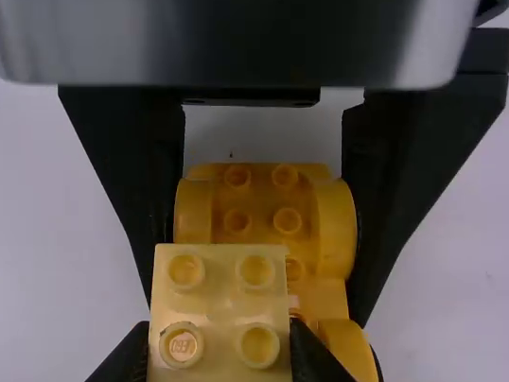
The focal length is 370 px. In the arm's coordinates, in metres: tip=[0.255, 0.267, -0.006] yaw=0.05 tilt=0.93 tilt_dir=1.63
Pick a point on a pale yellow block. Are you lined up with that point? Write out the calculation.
Pale yellow block: at (221, 296)
Going straight down, the gripper lands at: (218, 340)
Error right in the picture ≈ 0.001 m
Error up in the picture ≈ 0.008 m
Picture right, in the arm's axes = (cos(yaw), sin(yaw)) = (cos(0.05), sin(0.05)) = (0.999, 0.050)
Picture up, in the arm's axes = (-sin(yaw), cos(yaw)) = (-0.050, 0.999)
Move = error right × picture right + error up × picture up = 0.001 × (0.999, 0.050) + 0.008 × (-0.050, 0.999) = (0.001, 0.008) m
Target = tip + move = (0.255, 0.267) + (0.001, 0.008) = (0.256, 0.275) m
Length of the move = √(0.001² + 0.008²) = 0.008 m
Lined up (within 0.02 m)? 0.008 < 0.02, so yes
